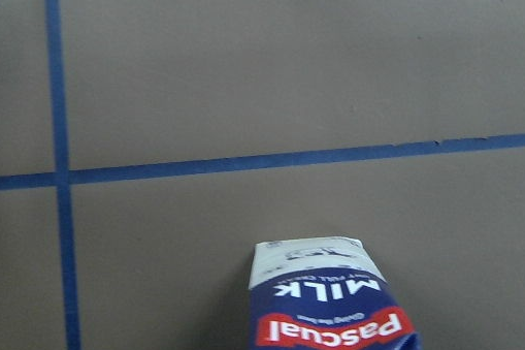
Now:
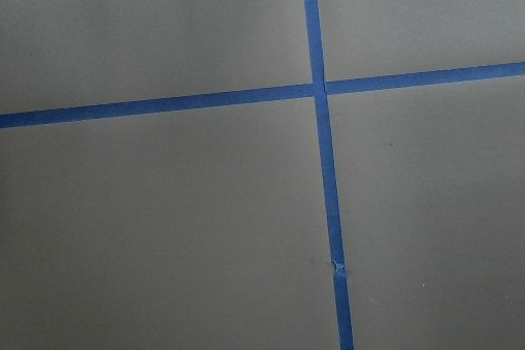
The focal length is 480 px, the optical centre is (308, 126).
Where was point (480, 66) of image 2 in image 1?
[239, 157]
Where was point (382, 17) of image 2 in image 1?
[134, 103]
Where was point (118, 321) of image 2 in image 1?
out of view
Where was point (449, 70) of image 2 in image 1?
[205, 161]
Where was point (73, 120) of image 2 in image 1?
out of view
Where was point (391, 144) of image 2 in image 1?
[138, 239]
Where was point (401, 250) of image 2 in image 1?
out of view
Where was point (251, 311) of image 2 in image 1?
out of view
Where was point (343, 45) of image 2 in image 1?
[91, 133]
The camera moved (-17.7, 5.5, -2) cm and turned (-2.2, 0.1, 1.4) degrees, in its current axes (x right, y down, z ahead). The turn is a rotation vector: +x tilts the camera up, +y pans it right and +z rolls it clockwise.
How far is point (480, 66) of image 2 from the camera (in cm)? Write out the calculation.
Match in image 1: (239, 157)
Lens distortion: small
Without the rotation = (239, 157) rotated by (2.2, -0.1, -1.4) degrees = (239, 140)
Shift in x = 239 - 480 = -241 px
Pixels from centre = 239 - 308 = -69 px
Depth = (focal length × move right - pixels from centre × move ahead) / shift = (480 × (-17.7) - (-69) × (-2)) / (-241) = (-8496 - 138) / (-241) = -8634 / (-241) = 35.8 cm
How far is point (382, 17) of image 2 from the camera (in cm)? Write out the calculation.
Match in image 1: (134, 103)
Lens distortion: small
Without the rotation = (134, 103) rotated by (2.2, -0.1, -1.4) degrees = (132, 89)
Shift in x = 132 - 382 = -250 px
Pixels from centre = 132 - 308 = -176 px
Depth = (focal length × move right - pixels from centre × move ahead) / shift = (480 × (-17.7) - (-176) × (-2)) / (-250) = (-8496 - 352) / (-250) = -8848 / (-250) = 35.4 cm
